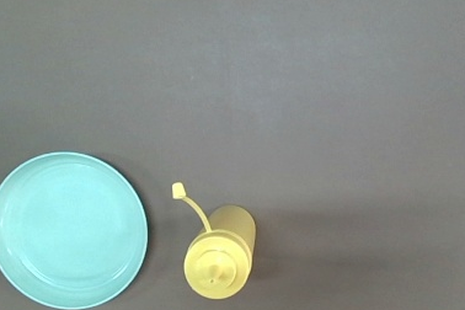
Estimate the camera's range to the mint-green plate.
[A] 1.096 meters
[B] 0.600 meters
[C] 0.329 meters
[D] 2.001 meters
[B]
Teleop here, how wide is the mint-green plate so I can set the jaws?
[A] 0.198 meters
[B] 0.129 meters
[A]
